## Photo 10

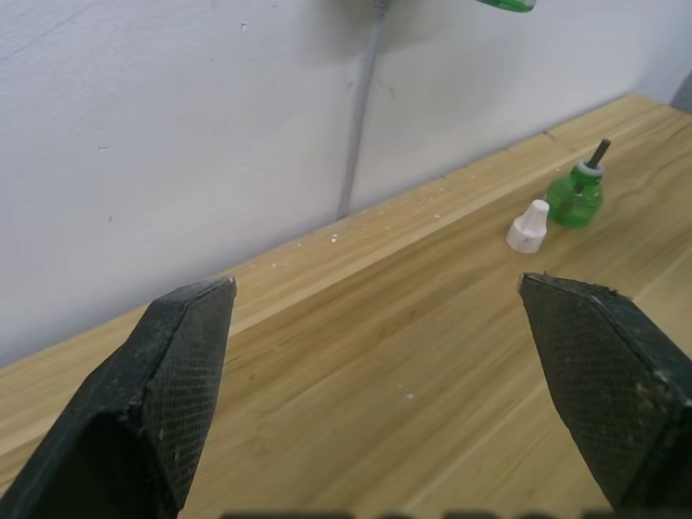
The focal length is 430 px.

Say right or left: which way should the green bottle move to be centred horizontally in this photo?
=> left
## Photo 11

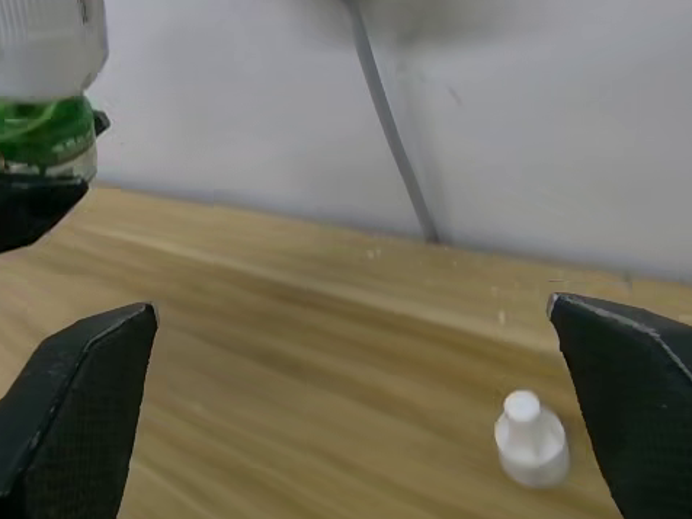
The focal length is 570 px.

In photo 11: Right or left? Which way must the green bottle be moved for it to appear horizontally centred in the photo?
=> right
